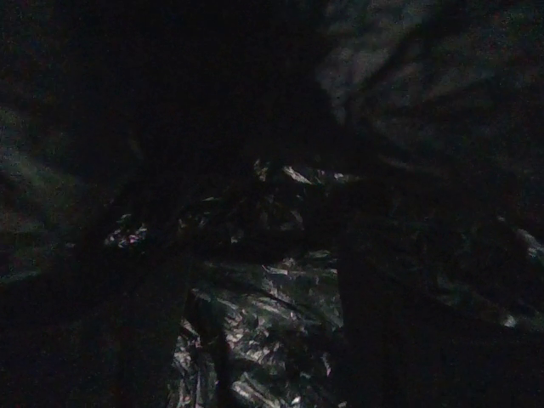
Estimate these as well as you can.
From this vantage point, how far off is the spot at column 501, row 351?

Around 0.043 meters.

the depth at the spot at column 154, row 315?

Around 0.104 meters.

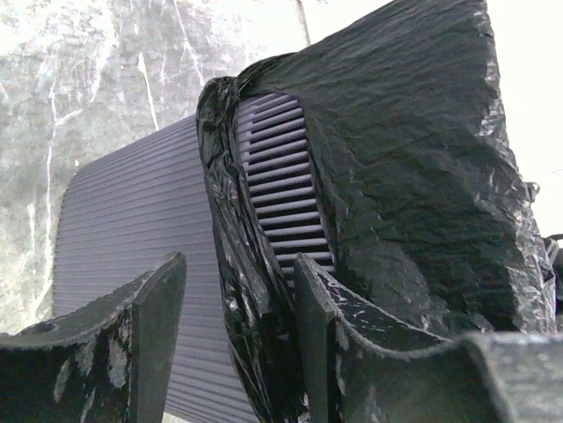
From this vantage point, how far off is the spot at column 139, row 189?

Around 0.228 meters.

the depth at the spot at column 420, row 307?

Around 0.137 meters.

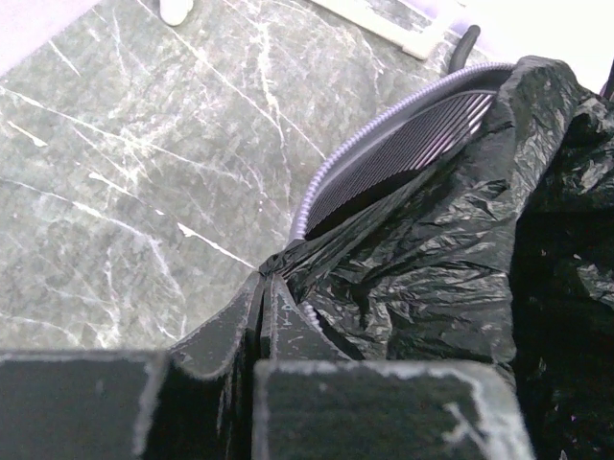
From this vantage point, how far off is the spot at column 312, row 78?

Around 0.620 meters.

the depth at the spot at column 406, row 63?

Around 0.700 meters.

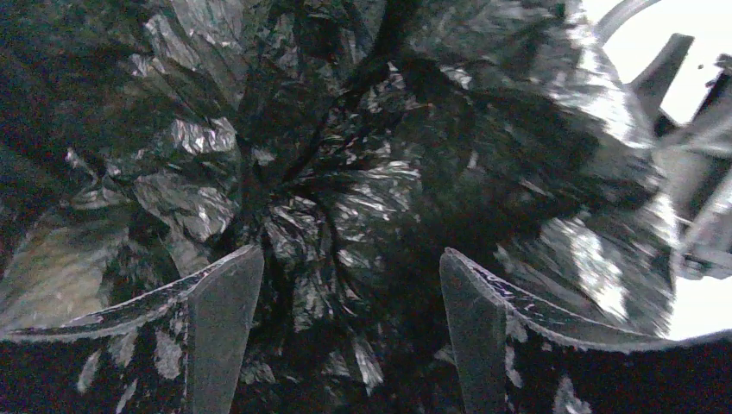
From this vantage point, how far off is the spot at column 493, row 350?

Around 0.086 meters.

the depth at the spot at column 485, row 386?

Around 0.092 meters.

